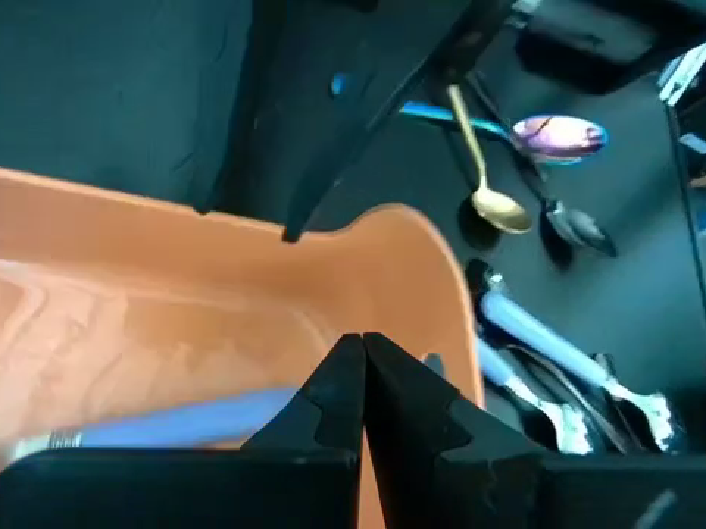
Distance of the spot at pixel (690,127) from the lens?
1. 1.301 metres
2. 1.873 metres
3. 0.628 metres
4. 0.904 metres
3
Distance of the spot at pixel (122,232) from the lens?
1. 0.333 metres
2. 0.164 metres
2
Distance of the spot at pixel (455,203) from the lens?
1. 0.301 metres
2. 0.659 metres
1
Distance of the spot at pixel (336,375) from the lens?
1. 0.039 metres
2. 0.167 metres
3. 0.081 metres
3
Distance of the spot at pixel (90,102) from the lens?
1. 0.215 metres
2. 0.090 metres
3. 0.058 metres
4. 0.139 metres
1
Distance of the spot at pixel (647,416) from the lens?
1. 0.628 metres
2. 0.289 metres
2
